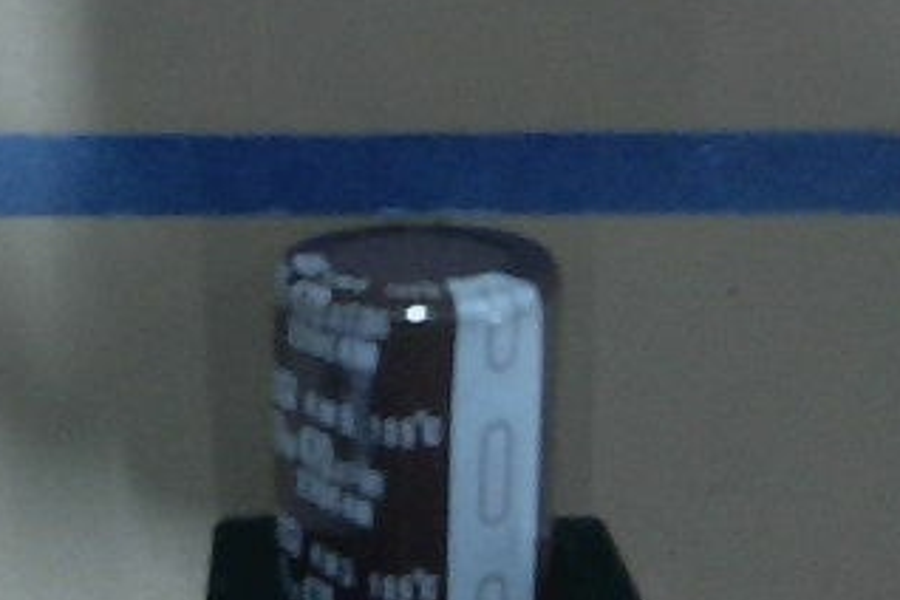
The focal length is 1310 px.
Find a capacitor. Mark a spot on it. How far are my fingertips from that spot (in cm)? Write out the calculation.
Where the fingertips would meet: at (406, 599), depth: about 16.0 cm
Capacitor: at (414, 324), depth: about 12.8 cm
Ahead = object depth - fingertip depth = 12.8 - 16.0 = -3.2 cm
Right of the fingertips: about -0.2 cm
Down from the fingertips: about -3.9 cm
Distance = sqrt(ahead^2 + right^2 + down^2) = sqrt((-3.2)^2 + (-0.2)^2 + (-3.9)^2) = 5.0 cm
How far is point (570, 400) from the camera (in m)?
0.160
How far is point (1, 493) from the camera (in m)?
0.165
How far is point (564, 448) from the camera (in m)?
0.161
